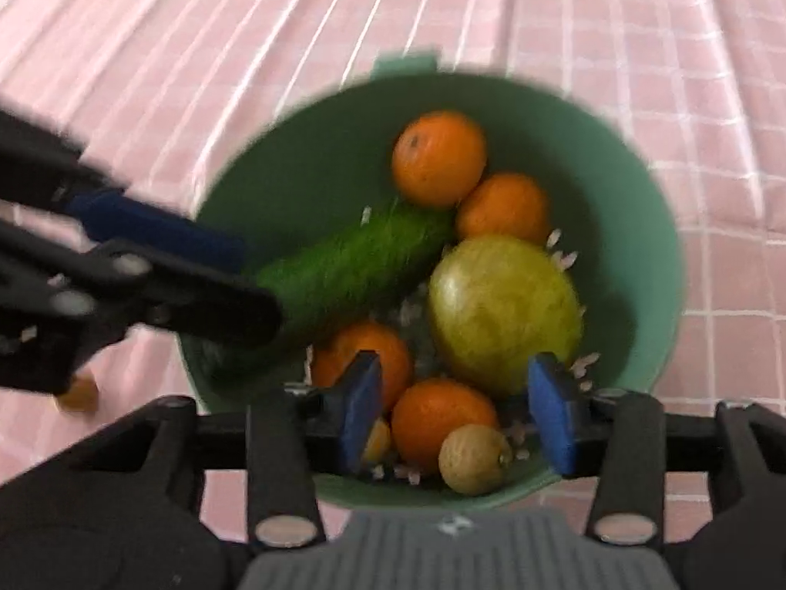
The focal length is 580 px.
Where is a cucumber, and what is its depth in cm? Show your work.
Position in the image: (327, 287)
Opposite edges: (301, 251), (347, 323)
Apparent size = √((347 - 301)² + (323 - 251)²) = 85 px
True size ≈ 3.5 cm
Depth = focal length × true size / apparent size = 580 × 3.5 / 85 = 23.9 cm
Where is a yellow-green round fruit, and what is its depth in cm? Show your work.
Position in the image: (502, 305)
Opposite edges: (439, 349), (564, 273)
Apparent size = √((564 - 439)² + (349 - 273)²) = 146 px
True size ≈ 5.8 cm
Depth = focal length × true size / apparent size = 580 × 5.8 / 146 = 23.0 cm
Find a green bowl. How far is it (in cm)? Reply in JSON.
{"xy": [305, 183], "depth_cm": 27.7}
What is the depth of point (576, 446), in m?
0.10
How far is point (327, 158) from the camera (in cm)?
27.8
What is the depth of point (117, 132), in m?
0.38
